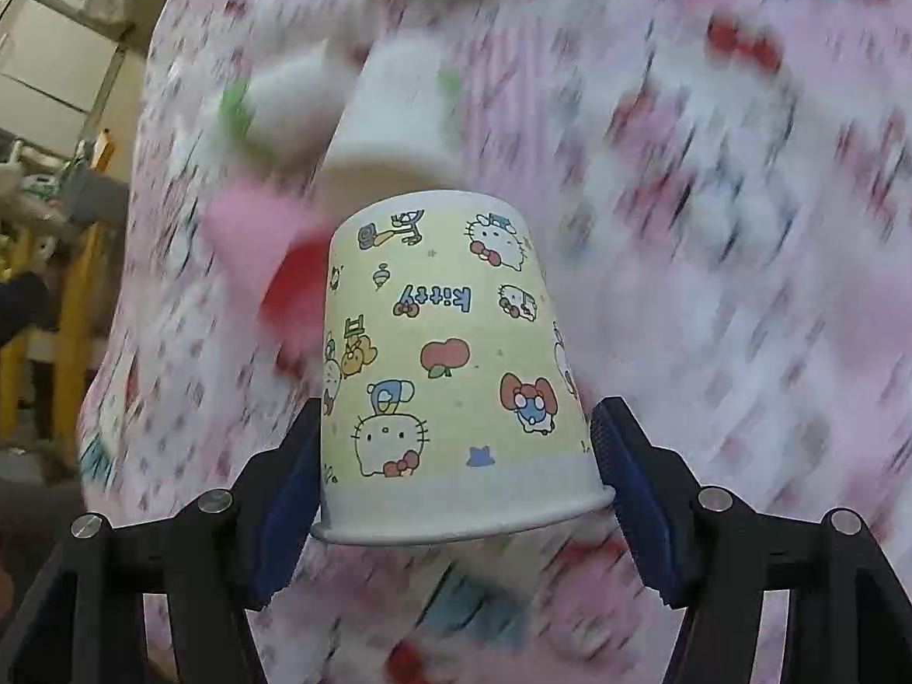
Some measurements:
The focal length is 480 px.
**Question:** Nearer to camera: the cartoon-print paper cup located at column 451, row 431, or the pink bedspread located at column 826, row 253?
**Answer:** the cartoon-print paper cup

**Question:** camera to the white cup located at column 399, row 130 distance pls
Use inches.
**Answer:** 7.3 inches

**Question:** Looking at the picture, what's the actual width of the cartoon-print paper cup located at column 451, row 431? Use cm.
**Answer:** 5.0 centimetres

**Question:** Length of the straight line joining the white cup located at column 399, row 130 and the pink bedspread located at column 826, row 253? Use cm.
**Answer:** 18.9 centimetres

